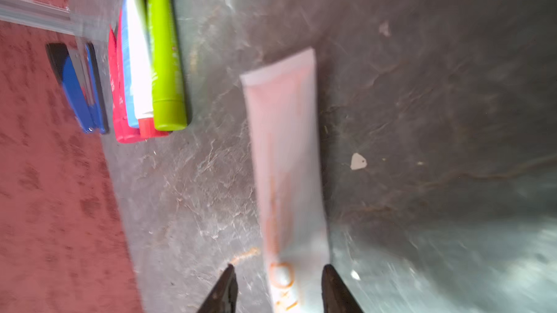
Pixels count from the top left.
Using the camera on my hand, how far up or down is the white chip at 358,161 from where I point?
up 3.7 centimetres
How much more must the gripper move forward for its fingers to be level with the white chip at 358,161?
about 3.6 centimetres
Is the white chip at 358,161 found on the right side of the jaws from the camera's view?
yes
